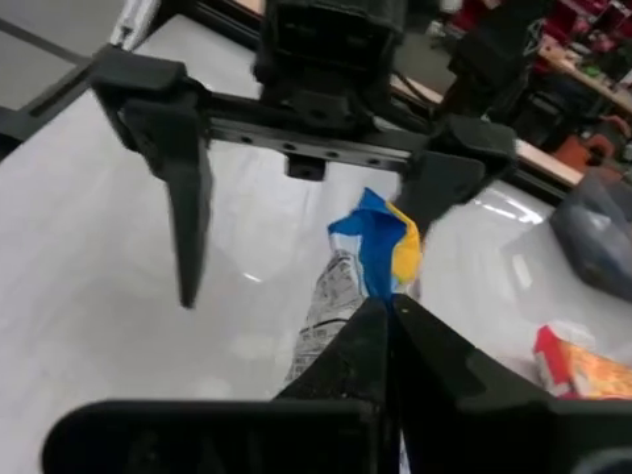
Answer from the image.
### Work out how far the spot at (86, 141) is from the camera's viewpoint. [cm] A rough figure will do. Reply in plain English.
Relative to the camera, the spot at (86, 141) sits at a depth of 30 centimetres.

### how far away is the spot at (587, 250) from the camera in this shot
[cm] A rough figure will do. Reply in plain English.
Looking through the camera, the spot at (587, 250) is about 48 centimetres away.

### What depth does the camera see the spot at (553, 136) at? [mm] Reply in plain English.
In this image, the depth of the spot at (553, 136) is roughly 2829 millimetres.

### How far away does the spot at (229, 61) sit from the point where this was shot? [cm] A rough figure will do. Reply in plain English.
In this image, the depth of the spot at (229, 61) is roughly 46 centimetres.

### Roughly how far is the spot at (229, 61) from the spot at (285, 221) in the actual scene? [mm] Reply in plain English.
A string stretched from the spot at (229, 61) to the spot at (285, 221) would measure 226 millimetres.

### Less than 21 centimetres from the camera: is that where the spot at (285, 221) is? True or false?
false

